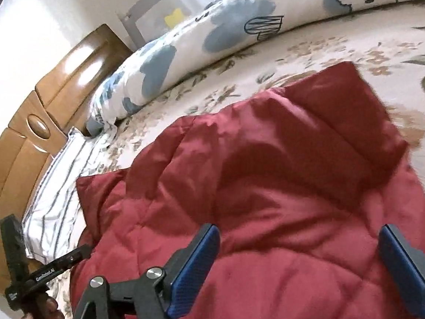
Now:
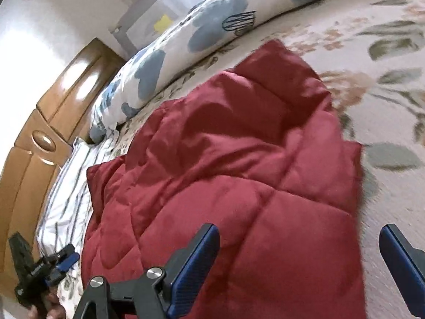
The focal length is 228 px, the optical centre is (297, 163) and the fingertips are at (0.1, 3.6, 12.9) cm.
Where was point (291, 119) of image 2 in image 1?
[368, 179]
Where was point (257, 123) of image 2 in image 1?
[324, 180]
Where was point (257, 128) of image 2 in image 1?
[325, 188]
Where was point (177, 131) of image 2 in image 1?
[209, 175]
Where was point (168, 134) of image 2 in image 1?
[193, 174]
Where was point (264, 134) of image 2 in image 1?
[334, 197]
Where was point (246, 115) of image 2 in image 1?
[309, 166]
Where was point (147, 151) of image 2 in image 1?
[160, 185]
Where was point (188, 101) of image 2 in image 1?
[223, 131]
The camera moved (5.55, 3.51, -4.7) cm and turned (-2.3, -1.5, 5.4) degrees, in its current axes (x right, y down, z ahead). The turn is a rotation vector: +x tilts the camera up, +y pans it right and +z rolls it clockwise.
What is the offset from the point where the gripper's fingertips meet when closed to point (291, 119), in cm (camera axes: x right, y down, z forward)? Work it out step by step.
Match in image 1: (368, 179)
Lens distortion: small
Without the rotation = (368, 179) rotated by (2.3, 1.5, -5.4) degrees = (375, 163)
Parallax in x = 375 − 291 = 84 px
Pixels from centre = 375 − 297 = 78 px
Depth = (focal length × move right − pixels from centre × move ahead) / parallax = (228 × 5.55 − 78 × (-4.7)) / 84 = (1265.4 − (-366.6)) / 84 = 1632 / 84 = 19.4 cm
Right of the camera ≈ -0.6 cm
Down from the camera ≈ -3.9 cm
From the fingertips = (right, down, depth) − fingertips = (-0.6, -3.9, 19.4) − (0.1, 3.6, 12.9) = (-0.7, -7.5, 6.5) cm
Between the fingers? no
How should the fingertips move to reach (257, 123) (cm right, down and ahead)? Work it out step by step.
Match in image 1: (324, 180)
Lens distortion: small
Without the rotation = (324, 180) rotated by (2.3, 1.5, -5.4) degrees = (331, 168)
Parallax in x = 331 − 257 = 74 px
Pixels from centre = 331 − 297 = 34 px
Depth = (focal length × move right − pixels from centre × move ahead) / parallax = (228 × 5.55 − 34 × (-4.7)) / 74 = (1265.4 − (-159.8)) / 74 = 1425.2 / 74 = 19.3 cm
Right of the camera ≈ -3.5 cm
Down from the camera ≈ -3.5 cm
From the fingertips = (right, down, depth) − fingertips = (-3.5, -3.5, 19.3) − (0.1, 3.6, 12.9) = (-3.6, -7.1, 6.4) cm
Between the fingers? no
